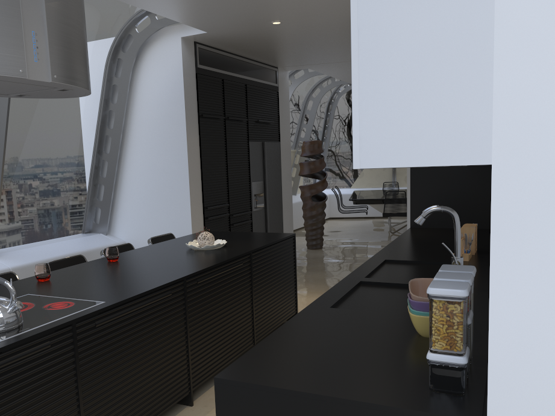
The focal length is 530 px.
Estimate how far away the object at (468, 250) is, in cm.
350.0
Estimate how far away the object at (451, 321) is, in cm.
169.4
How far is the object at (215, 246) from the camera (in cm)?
439.8
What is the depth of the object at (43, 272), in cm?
337.4
